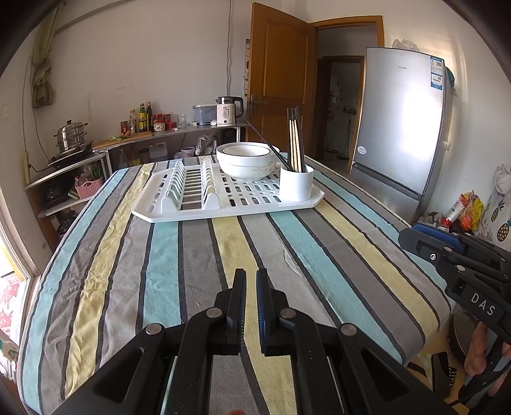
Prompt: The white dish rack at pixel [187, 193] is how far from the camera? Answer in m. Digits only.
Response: 0.412

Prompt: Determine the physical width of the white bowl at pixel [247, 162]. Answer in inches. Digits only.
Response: 5.3

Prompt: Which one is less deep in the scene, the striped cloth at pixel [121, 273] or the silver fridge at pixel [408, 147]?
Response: striped cloth

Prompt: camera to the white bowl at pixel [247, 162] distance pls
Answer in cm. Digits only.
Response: 40.7

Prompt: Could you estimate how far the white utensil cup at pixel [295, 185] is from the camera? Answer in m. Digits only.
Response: 0.369

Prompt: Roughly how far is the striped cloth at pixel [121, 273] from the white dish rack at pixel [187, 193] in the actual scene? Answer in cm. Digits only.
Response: 23.6

